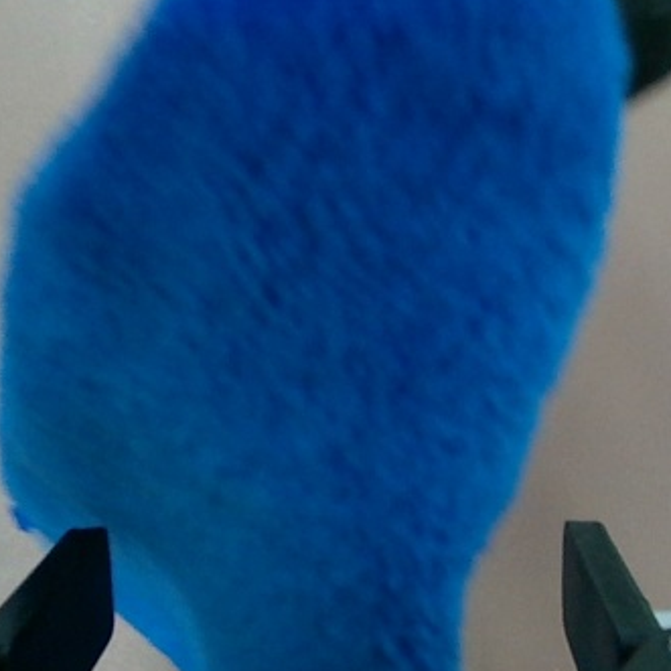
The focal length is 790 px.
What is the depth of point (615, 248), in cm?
52.9
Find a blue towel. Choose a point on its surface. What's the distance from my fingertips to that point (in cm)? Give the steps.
Where the fingertips would meet: at (340, 543), depth ≈ 16.4 cm
Blue towel: at (305, 258), depth ≈ 13.1 cm
Ahead = object depth - fingertip depth = 13.1 - 16.4 = -3.3 cm
Right of the fingertips ≈ -0.4 cm
Down from the fingertips ≈ -6.0 cm
Total distance = sqrt(ahead^2 + right^2 + down^2) = sqrt((-3.3)^2 + (-0.4)^2 + (-6.0)^2) = 6.9 cm
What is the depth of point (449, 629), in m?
0.14
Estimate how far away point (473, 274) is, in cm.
12.7
